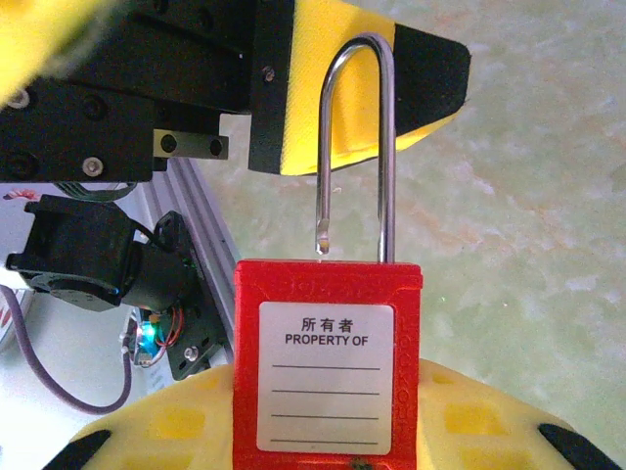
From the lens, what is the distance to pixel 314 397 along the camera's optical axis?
0.07 meters

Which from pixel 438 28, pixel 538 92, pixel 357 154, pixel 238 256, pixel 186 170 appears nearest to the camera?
pixel 357 154

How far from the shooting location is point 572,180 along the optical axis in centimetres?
22.2

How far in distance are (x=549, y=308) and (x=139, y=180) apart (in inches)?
8.33

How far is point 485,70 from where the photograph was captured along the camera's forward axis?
0.930ft

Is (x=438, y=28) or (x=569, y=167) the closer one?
(x=569, y=167)

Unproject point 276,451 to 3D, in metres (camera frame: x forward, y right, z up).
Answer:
(0.075, -0.008, -0.043)

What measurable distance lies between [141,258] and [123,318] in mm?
192

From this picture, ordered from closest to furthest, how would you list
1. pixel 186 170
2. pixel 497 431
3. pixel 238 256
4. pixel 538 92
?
pixel 497 431
pixel 538 92
pixel 238 256
pixel 186 170

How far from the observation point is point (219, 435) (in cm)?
6.5

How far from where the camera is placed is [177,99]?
0.12m

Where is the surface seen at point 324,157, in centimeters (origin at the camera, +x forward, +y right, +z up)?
(10.9, 0.2, 2.2)

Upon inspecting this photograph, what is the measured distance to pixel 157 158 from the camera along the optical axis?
0.413 ft

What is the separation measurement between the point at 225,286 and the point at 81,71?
0.31m

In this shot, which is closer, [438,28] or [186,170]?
[438,28]

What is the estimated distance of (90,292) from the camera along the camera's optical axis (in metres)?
0.31

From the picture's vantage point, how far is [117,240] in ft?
1.06

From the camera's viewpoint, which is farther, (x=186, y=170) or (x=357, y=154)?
(x=186, y=170)

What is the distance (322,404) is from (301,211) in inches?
10.98

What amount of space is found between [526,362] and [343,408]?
17.3 centimetres

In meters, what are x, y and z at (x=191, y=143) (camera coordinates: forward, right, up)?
(0.134, -0.044, 0.032)

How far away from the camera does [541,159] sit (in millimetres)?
237

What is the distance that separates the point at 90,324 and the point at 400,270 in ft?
1.89
